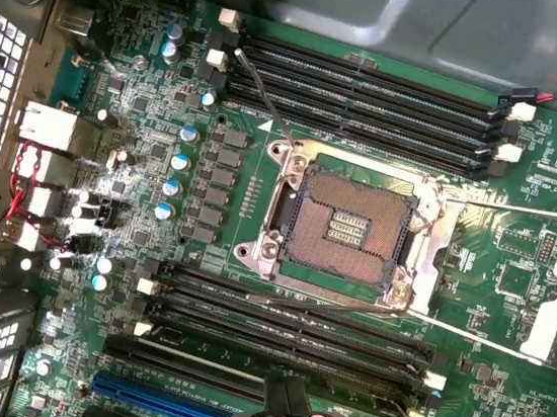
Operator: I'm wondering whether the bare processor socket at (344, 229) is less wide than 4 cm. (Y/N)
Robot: N
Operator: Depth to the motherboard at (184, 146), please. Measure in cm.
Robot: approximately 20.9 cm
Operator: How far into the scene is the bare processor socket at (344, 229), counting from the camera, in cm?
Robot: approximately 20.7 cm
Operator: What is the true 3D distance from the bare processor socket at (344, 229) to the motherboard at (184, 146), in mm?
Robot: approximately 94 mm
